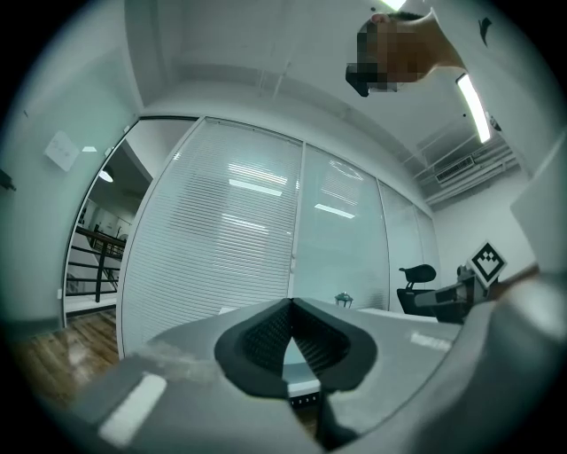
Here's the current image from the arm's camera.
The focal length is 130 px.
What's the straight distance from pixel <380, 168> over to pixel <316, 105>?
[1] 2.02 m
[2] 0.60 m
[3] 0.90 m
[4] 1.35 m
Answer: 4
What distance is pixel <230, 234> from the camera at?
[1] 0.49 m
[2] 0.81 m
[3] 1.33 m
Answer: 2
How much farther than pixel <171, 171> is pixel <316, 105> from the camera?
[1] 0.80 m
[2] 1.17 m
Answer: 1
Work out which of pixel <229, 142> and pixel <395, 145> is closer to the camera.
[1] pixel <229, 142>
[2] pixel <395, 145>
Answer: 1
Which is more close to camera, pixel <380, 168> or pixel <368, 224>?
[1] pixel <368, 224>
[2] pixel <380, 168>
Answer: 1
How far off is pixel <368, 224> from pixel <171, 171>?
[1] 1.02 m
[2] 1.81 m
Answer: 2
